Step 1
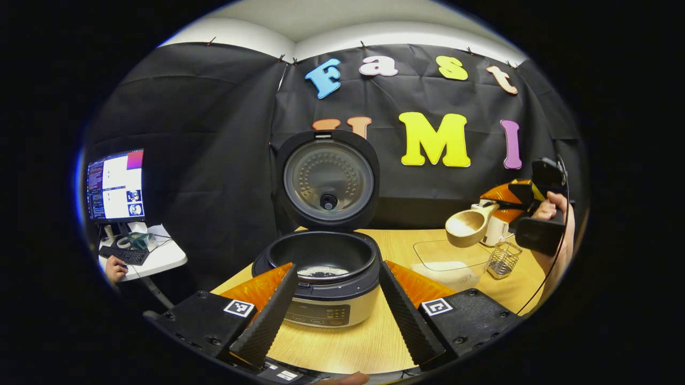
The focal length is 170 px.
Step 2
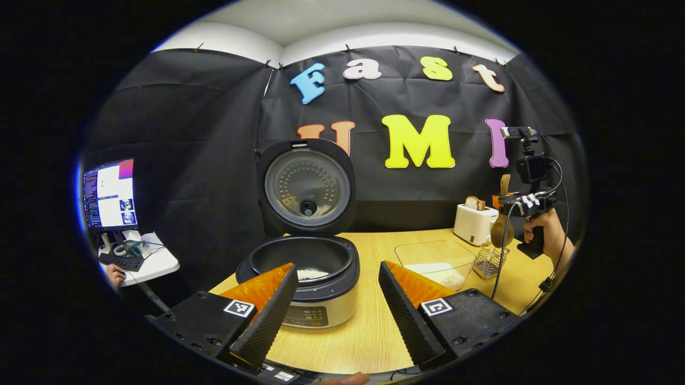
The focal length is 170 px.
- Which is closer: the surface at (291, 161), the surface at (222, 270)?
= surface at (291, 161)
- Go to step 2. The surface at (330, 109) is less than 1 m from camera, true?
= yes
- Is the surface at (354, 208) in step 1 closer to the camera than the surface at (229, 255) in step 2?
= yes
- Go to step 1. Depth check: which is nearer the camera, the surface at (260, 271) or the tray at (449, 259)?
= surface at (260, 271)
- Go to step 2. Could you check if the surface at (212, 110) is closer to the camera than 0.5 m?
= no
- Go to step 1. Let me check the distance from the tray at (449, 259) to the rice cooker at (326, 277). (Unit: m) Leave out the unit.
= 0.454
